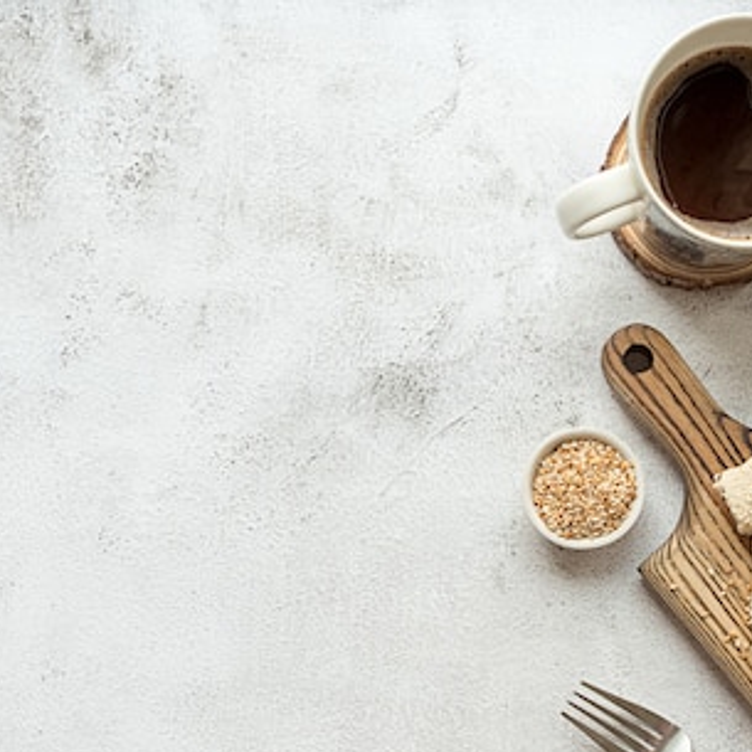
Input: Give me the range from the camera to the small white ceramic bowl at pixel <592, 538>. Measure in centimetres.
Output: 72.5 cm.
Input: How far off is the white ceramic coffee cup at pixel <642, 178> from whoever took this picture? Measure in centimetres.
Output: 67.5 cm.
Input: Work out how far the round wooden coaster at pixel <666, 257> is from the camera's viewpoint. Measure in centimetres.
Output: 72.3 cm.
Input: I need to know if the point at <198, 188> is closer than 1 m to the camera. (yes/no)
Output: Yes.
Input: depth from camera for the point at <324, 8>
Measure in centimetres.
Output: 75.7 cm.
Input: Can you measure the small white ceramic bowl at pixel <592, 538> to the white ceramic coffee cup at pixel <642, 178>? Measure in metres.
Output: 0.132 m.
